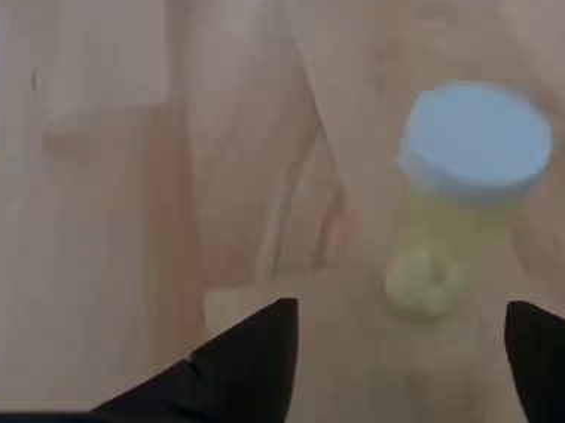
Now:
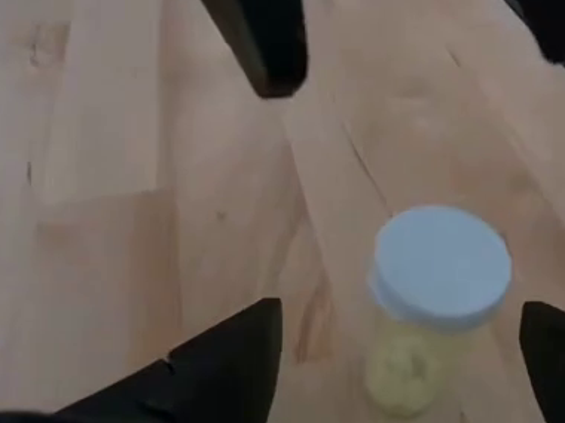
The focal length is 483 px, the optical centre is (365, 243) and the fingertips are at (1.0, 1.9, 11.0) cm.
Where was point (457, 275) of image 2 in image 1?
[495, 147]
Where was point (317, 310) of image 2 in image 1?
[333, 222]
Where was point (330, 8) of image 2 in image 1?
out of view
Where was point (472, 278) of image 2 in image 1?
[508, 148]
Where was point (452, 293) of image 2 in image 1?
[490, 163]
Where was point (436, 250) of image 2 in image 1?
[472, 124]
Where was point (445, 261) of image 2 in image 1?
[482, 135]
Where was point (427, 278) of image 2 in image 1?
[464, 149]
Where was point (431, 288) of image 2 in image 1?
[469, 159]
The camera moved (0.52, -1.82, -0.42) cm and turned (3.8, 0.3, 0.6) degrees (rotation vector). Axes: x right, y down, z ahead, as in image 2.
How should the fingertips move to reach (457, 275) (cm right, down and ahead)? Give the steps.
Match in image 1: (495, 147)
Lens distortion: small
Corrected for the turn = (495, 147) rotated by (-3.8, -0.3, -0.6) degrees = (490, 179)
Shift in y = 179 - 275 = -96 px
Pixels from centre = 179 - 243 = -64 px
Depth = (focal length * move down - pixels from centre * move ahead) / shift = (483 * (-1.82) - (-64) * (-0.42)) / (-96) = (-879.06 - 26.88) / (-96) = -905.94 / (-96) = 9.4 cm
Right of the camera = (x - centre x) * depth / focal length = (457 - 365) * 9.4 / 483 = 1.8 cm
Down from the camera = (y - centre y) * depth / focal length = (275 - 243) * 9.4 / 483 = 0.6 cm
From the fingertips = (right, down, depth) - fingertips = (1.8, 0.6, 9.4) - (1.0, 1.9, 11.0) = (0.8, -1.3, -1.6) cm
Is that point where the fingertips would close? maybe
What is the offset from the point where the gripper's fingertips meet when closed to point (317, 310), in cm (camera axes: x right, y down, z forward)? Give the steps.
Match in image 1: (333, 222)
Lens distortion: small
Corrected for the turn = (333, 222) rotated by (-3.8, -0.3, -0.6) degrees = (330, 254)
Shift in y = 254 - 310 = -56 px
Pixels from centre = 254 - 243 = 11 px
Depth = (focal length * move down - pixels from centre * move ahead) / shift = (483 * (-1.82) - 11 * (-0.42)) / (-56) = (-879.06 - (-4.62)) / (-56) = -874.44 / (-56) = 15.6 cm
Right of the camera = (x - centre x) * depth / focal length = (317 - 365) * 15.6 / 483 = -1.6 cm
Down from the camera = (y - centre y) * depth / focal length = (310 - 243) * 15.6 / 483 = 2.2 cm
From the fingertips = (right, down, depth) - fingertips = (-1.6, 2.2, 15.6) - (1.0, 1.9, 11.0) = (-2.6, 0.3, 4.6) cm
Is that point where the fingertips would close? no
